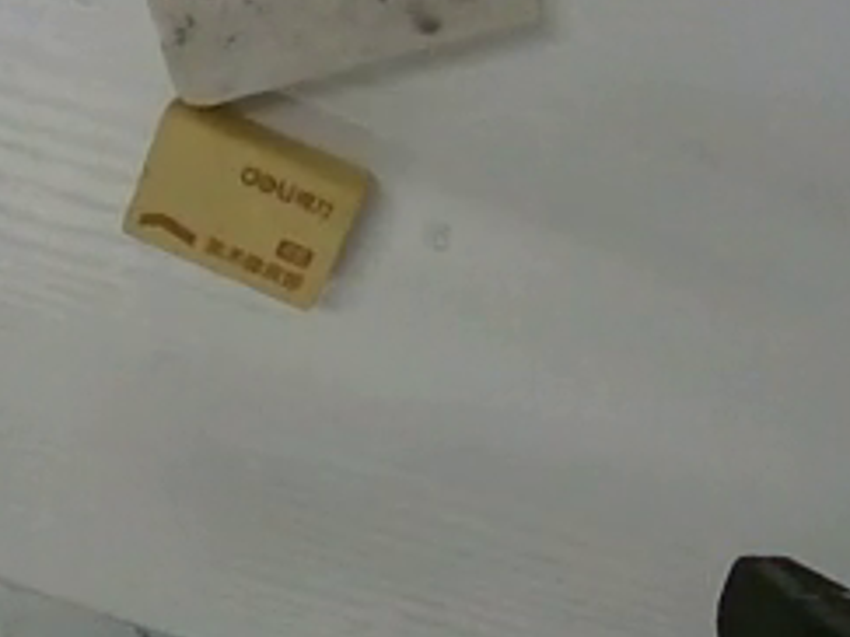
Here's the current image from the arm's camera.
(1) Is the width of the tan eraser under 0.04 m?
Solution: Yep.
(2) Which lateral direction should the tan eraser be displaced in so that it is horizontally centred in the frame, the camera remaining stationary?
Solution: Right.
